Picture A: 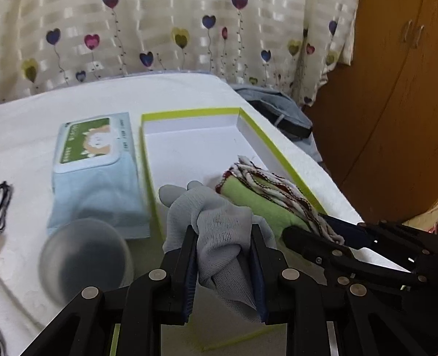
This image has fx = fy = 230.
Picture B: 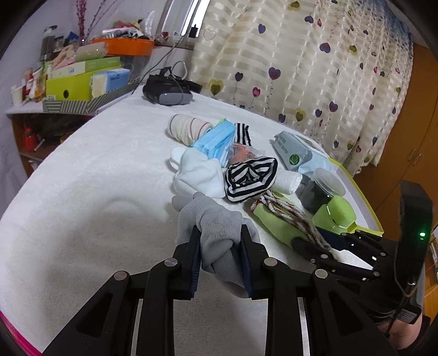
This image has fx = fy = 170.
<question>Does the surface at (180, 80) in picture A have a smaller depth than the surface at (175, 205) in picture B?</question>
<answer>nope</answer>
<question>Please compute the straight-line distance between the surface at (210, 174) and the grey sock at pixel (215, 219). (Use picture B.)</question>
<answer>3.5 inches</answer>
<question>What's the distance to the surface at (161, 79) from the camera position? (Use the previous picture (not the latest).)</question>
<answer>17.9 inches</answer>
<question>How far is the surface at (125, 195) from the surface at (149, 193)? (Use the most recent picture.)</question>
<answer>1.1 inches</answer>
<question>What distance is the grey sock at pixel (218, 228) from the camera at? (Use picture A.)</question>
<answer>3.9 inches</answer>
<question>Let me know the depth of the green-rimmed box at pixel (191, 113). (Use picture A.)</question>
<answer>12.0 inches</answer>
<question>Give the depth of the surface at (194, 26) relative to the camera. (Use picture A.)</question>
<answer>22.7 inches</answer>
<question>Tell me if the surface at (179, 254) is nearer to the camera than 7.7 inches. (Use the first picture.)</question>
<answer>yep</answer>
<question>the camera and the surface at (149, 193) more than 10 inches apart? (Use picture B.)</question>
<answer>nope</answer>
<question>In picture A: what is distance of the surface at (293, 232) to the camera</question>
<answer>5.9 inches</answer>
